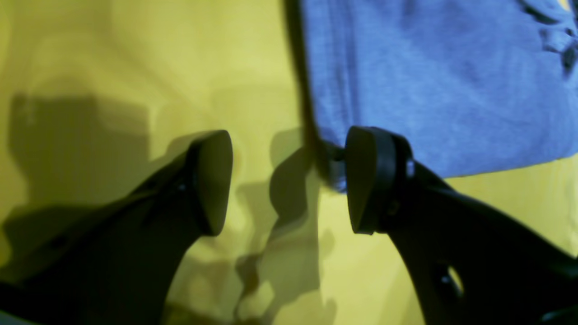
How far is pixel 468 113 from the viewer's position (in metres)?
0.202

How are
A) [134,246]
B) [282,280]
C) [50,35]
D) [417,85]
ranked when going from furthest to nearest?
[417,85] → [282,280] → [50,35] → [134,246]

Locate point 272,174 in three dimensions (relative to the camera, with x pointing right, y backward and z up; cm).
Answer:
(-1.1, -12.2, -0.5)

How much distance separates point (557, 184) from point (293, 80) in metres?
0.363

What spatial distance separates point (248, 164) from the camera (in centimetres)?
11.7

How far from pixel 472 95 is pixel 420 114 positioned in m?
0.071

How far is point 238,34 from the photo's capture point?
0.380ft

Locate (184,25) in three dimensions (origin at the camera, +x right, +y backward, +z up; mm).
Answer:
(-47, -105, 60)

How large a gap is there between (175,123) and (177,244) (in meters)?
0.052

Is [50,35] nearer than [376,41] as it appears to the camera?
Yes

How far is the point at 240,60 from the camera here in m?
0.115

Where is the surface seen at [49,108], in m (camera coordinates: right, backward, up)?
(-0.087, -0.086, 0.020)

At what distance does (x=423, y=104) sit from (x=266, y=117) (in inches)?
4.92

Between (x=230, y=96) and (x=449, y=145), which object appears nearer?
(x=230, y=96)

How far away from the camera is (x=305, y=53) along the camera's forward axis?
132 mm

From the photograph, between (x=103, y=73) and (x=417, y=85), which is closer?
(x=103, y=73)

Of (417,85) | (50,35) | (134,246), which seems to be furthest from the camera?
(417,85)

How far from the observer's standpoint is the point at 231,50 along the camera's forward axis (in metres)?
0.114

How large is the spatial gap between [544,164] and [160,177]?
1.270 feet

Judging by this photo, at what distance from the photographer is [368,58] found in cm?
15.3

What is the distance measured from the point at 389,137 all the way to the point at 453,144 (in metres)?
0.147

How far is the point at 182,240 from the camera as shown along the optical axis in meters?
0.079

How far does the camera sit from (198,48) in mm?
107
